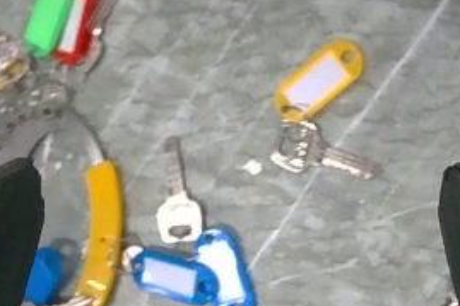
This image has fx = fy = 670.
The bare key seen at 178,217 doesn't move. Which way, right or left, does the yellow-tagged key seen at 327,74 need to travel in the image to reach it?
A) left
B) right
A
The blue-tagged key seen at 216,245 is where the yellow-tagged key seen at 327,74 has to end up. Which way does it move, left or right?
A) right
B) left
B
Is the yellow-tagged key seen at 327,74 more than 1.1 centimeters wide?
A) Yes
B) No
A
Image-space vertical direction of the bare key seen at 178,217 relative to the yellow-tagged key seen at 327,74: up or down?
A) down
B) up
A
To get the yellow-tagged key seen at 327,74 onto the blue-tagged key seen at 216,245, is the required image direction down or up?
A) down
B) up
A
